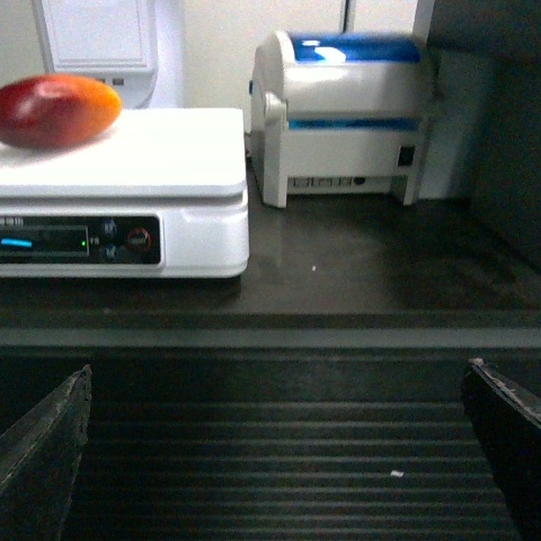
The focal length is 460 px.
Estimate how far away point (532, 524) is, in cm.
8.0
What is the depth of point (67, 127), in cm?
36.8
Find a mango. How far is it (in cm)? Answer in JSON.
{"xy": [52, 111], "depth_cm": 35.5}
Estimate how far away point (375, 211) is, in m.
0.49
